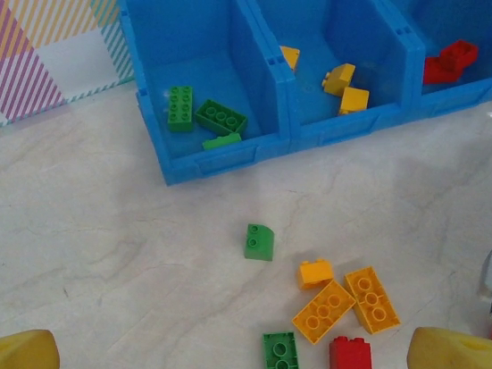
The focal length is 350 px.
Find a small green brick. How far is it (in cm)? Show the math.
Position in the image: (181, 98)
Endpoints: (169, 109), (192, 109)
Size in pixels = 192 - 169 = 23 px
Physical size ≈ 3.1 cm
Distance from the camera = focal length · physical size / size in pixels = 350 · 3.1 / 23 = 47.2 cm
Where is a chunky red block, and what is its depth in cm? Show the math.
Position in the image: (350, 355)
Endpoints: (329, 362), (371, 360)
Size in pixels = √((371 - 329)² + (362 - 360)²) = 42 px
Physical size ≈ 3.9 cm
Distance from the camera = focal length · physical size / size in pixels = 350 · 3.9 / 42 = 32.5 cm
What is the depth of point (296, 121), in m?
0.392
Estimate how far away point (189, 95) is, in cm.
47.6
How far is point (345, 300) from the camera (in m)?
0.359
